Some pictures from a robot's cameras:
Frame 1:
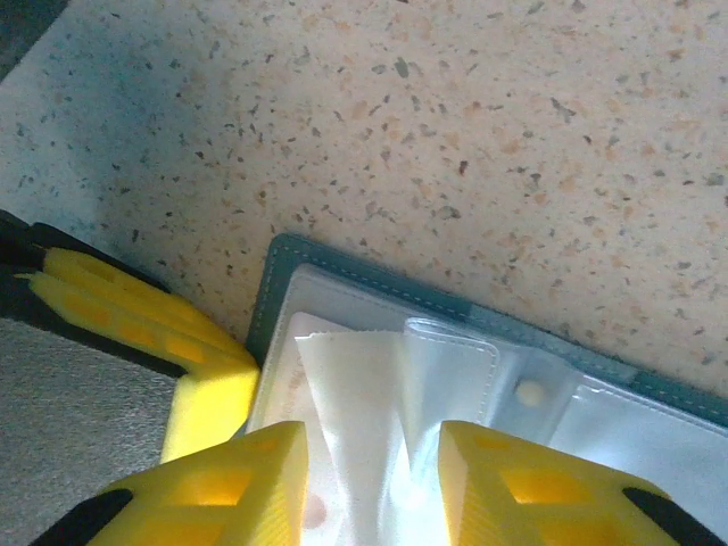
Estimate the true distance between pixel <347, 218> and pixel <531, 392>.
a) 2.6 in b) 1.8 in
a
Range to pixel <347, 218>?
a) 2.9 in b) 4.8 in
b
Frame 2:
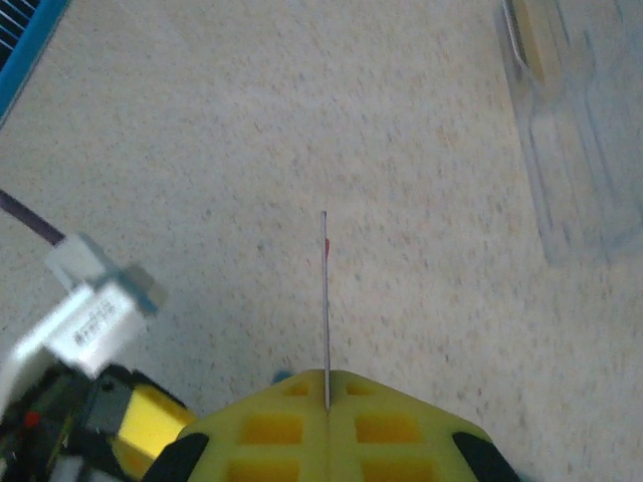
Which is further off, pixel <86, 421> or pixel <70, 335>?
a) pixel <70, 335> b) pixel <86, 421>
b
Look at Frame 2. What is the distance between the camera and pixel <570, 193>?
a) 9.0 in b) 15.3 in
a
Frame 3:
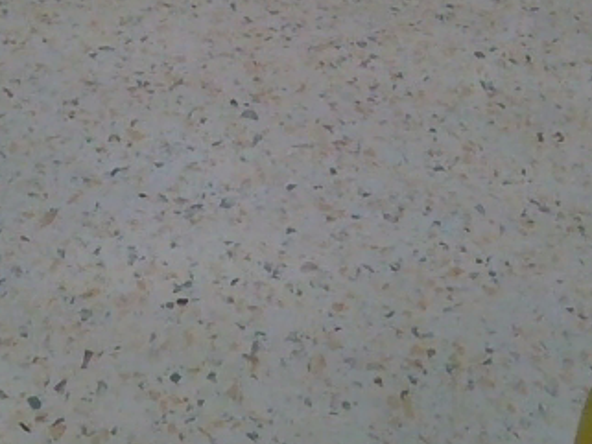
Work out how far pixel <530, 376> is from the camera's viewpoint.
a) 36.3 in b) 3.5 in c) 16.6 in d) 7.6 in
d
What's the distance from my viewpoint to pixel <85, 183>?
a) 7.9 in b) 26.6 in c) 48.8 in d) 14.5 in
a
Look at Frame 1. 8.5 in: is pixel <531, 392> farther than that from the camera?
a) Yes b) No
b
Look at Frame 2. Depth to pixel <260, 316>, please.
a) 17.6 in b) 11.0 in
b
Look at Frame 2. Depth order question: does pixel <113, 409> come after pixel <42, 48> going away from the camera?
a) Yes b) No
b
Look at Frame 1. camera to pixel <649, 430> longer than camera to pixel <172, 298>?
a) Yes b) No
b
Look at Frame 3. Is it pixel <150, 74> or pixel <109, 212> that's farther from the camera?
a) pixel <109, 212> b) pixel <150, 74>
b
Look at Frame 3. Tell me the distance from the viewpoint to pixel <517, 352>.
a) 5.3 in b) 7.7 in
b
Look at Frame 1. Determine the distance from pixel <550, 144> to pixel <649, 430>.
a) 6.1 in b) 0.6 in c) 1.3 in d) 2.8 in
d
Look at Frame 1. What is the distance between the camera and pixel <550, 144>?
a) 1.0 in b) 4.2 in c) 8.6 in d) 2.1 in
b
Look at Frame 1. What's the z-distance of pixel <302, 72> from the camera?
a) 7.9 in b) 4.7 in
b
